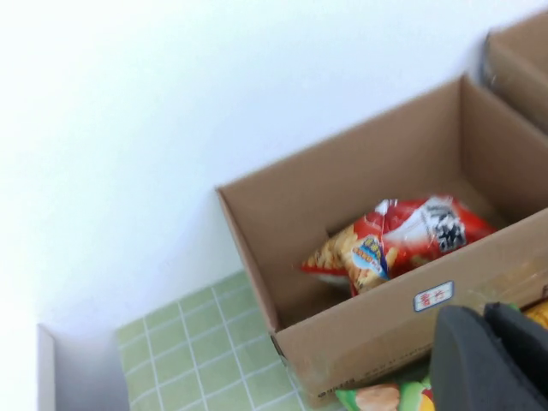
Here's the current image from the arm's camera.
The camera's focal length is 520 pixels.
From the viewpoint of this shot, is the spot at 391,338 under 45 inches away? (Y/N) Y
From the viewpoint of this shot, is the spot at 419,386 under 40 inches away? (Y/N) Y
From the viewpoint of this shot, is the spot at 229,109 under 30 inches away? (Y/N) Y
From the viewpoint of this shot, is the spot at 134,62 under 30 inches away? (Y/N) Y
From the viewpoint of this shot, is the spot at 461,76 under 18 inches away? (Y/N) N
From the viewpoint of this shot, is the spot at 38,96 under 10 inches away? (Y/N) N
